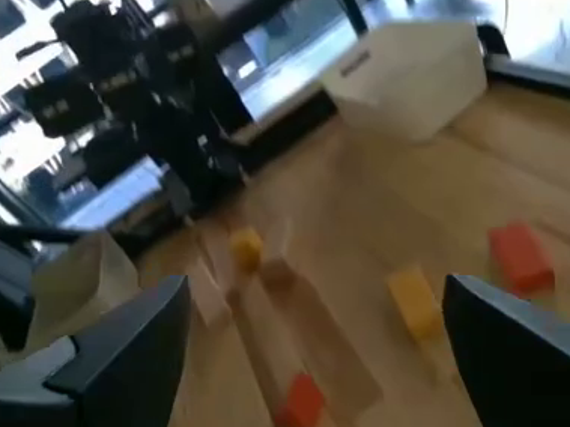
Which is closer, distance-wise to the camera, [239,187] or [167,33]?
[167,33]

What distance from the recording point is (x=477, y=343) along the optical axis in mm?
92

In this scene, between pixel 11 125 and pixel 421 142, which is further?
pixel 11 125

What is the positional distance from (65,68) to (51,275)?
0.317 m

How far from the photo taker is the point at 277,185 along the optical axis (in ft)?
2.213

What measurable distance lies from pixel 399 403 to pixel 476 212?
7.57 inches

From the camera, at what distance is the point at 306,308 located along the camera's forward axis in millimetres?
467

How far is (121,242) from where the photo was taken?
2.376 ft

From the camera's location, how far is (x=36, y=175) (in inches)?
132.79

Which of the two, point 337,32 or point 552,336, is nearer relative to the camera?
point 552,336

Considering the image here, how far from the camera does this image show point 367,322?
0.417 meters

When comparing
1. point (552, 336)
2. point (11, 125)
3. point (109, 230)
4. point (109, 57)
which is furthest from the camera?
point (11, 125)

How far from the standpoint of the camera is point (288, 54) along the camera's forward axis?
332.7cm

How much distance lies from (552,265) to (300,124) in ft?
1.541

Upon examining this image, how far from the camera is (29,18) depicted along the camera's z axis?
3031 mm

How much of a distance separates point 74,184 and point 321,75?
2.105ft

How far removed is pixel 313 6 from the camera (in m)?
3.254

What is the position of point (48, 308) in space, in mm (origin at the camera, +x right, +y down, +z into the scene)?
(-323, 130, 659)

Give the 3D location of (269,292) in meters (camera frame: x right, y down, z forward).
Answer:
(-0.016, 0.083, 0.514)

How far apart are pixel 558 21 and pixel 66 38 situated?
2.432 m

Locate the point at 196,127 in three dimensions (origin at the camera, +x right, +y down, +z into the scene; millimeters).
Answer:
(-128, -124, 699)

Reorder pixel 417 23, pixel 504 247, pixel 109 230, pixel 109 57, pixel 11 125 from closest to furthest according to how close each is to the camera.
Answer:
pixel 504 247, pixel 109 57, pixel 417 23, pixel 109 230, pixel 11 125

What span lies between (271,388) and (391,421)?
0.376ft
